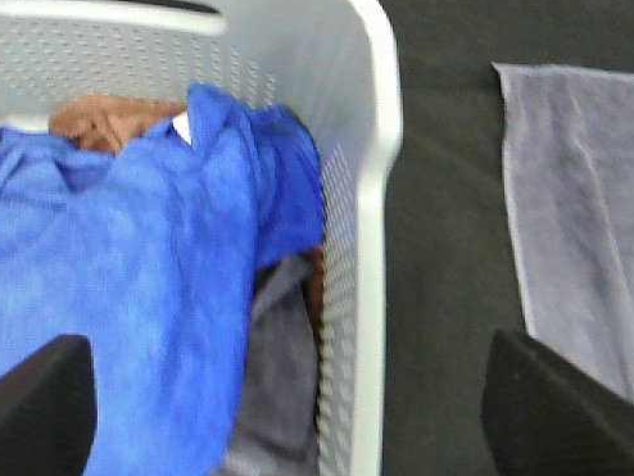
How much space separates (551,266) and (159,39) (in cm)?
30.0

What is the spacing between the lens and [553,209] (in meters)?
0.458

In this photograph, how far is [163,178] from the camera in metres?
0.358

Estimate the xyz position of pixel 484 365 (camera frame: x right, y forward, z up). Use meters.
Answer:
(0.111, 0.433, -0.084)

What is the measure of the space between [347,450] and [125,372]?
4.64 inches

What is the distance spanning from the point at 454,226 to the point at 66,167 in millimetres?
263

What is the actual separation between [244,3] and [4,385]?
25.5cm

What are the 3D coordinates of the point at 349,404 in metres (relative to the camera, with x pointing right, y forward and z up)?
(0.014, 0.279, -0.072)

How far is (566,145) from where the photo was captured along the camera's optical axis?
0.468m

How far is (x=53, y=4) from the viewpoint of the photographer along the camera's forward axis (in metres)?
0.314

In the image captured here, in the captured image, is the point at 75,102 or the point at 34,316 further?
the point at 75,102

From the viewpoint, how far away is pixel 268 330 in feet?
1.203

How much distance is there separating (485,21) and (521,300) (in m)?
0.210

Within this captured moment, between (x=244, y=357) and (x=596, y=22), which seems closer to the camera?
(x=244, y=357)

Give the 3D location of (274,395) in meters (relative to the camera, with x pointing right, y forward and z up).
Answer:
(-0.024, 0.358, -0.088)

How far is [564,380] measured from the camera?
100 mm

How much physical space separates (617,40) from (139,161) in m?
0.368

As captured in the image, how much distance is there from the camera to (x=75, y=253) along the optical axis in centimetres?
32.3

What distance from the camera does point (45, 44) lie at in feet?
1.126

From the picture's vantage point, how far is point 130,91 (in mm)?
402

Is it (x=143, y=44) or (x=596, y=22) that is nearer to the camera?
(x=143, y=44)
